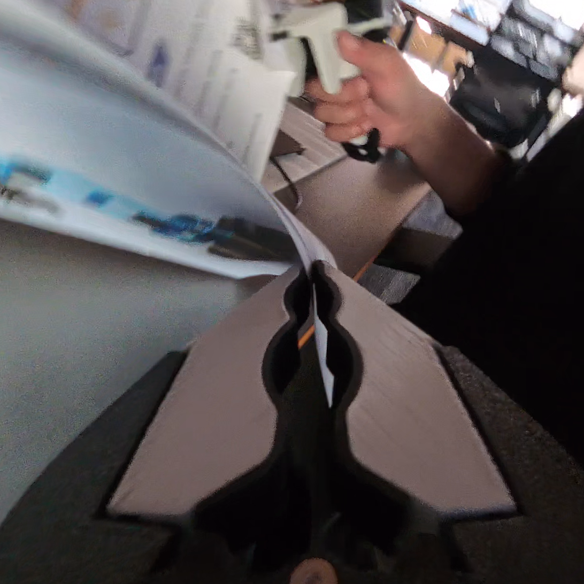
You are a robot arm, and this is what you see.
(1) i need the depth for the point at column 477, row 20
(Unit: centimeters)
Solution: 374.7
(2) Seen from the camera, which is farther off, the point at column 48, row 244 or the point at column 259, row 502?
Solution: point at column 48, row 244
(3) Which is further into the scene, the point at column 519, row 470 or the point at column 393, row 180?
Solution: point at column 393, row 180
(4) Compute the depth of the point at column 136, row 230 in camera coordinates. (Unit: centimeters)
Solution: 23.9
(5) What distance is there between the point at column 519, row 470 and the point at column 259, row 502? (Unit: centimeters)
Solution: 4.2
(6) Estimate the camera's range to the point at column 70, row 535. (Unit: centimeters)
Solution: 6.1
